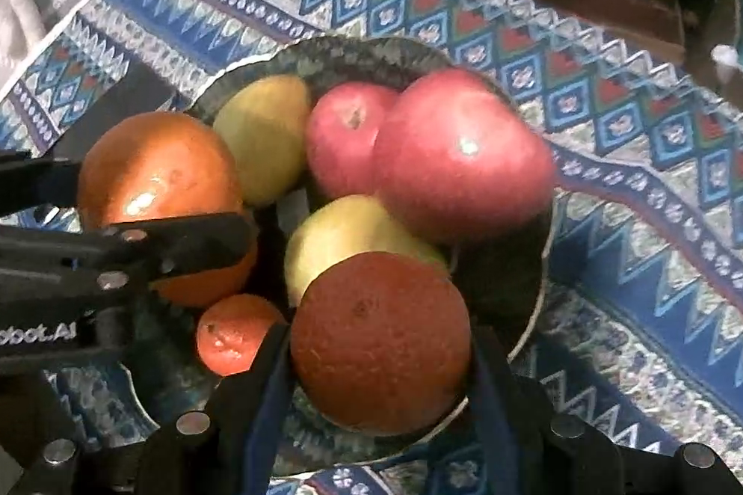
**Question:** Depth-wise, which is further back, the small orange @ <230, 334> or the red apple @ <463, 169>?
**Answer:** the small orange

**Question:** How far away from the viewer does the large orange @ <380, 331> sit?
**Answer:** 96 mm

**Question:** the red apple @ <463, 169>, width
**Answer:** 67 mm

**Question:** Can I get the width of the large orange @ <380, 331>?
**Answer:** 41 mm

